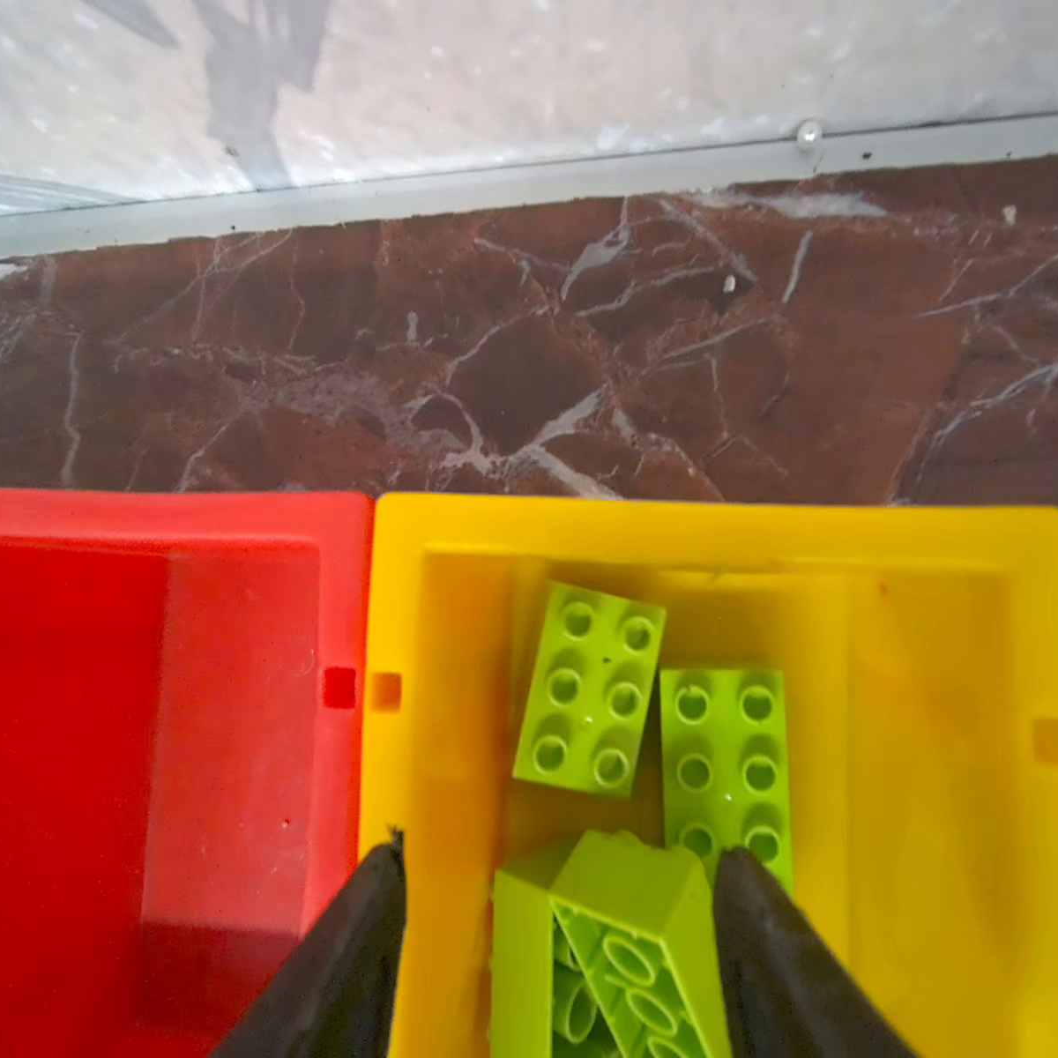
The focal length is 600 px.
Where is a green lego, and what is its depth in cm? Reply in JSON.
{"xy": [599, 641], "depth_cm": 14.1}
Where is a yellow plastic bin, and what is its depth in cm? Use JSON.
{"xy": [946, 935], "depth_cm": 11.3}
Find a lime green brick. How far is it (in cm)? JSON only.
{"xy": [629, 894], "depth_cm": 13.3}
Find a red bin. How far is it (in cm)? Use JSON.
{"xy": [93, 831], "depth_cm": 17.9}
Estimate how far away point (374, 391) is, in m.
0.20
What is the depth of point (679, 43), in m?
0.17
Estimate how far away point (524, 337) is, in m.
0.19
